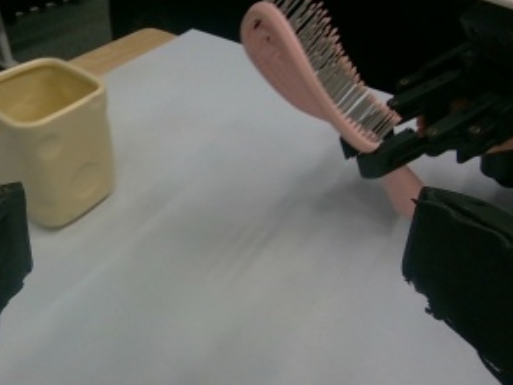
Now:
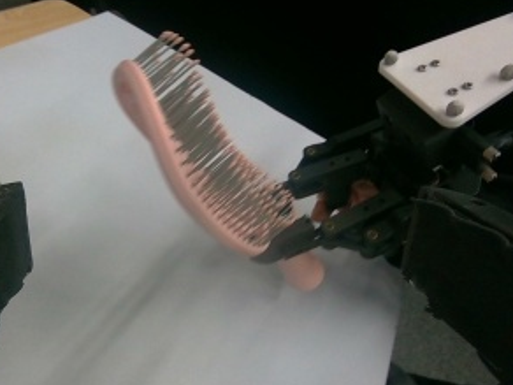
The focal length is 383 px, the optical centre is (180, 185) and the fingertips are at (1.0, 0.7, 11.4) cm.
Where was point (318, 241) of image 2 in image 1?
[423, 148]
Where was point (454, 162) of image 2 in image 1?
out of view
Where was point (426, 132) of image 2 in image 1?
[511, 27]
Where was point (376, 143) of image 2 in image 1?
[467, 59]
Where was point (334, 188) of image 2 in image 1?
[432, 110]
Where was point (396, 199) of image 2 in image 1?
[493, 99]
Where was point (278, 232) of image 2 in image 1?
[388, 135]
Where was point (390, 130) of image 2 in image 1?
[478, 41]
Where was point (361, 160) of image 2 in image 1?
[454, 78]
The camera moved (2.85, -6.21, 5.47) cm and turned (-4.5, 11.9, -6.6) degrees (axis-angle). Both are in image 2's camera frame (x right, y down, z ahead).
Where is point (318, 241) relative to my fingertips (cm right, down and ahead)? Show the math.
Same point in image 1: (423, 148)
Lens distortion: small
Corrected for the turn = (423, 148) rotated by (4.5, -11.9, 6.6) degrees = (329, 144)
Shift in y = 144 − 241 = -97 px
Pixels from centre = 144 − 185 = -41 px
Depth = (focal length × move down − pixels from centre × move ahead) / shift = (383 × (-6.21) − (-41) × 5.47) / (-97) = (-2378.43 − (-224.27)) / (-97) = -2154.16 / (-97) = 22.2 cm
Right of the camera = (x − centre x) × depth / focal length = (318 − 180) × 22.2 / 383 = 8.0 cm
Down from the camera = (y − centre y) × depth / focal length = (241 − 185) × 22.2 / 383 = 3.2 cm
Offset = (right, down, depth) − fingertips = (8.0, 3.2, 22.2) − (1.0, 0.7, 11.4) = (7.0, 2.5, 10.8) cm
Between the fingers? no
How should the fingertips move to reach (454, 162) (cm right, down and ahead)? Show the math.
Same point in image 1: out of view, so can't triangulate
Estimated depth ≈ 20.5 cm
Right of the camera = (x − centre x) × depth / focal length = (454 − 180) × 20.5 / 383 = 14.7 cm
Down from the camera = (y − centre y) × depth / focal length = (162 − 185) × 20.5 / 383 = -1.2 cm
Offset = (right, down, depth) − fingertips = (14.7, -1.2, 20.5) − (1.0, 0.7, 11.4) = (13.7, -1.9, 9.1) cm
Between the fingers? no
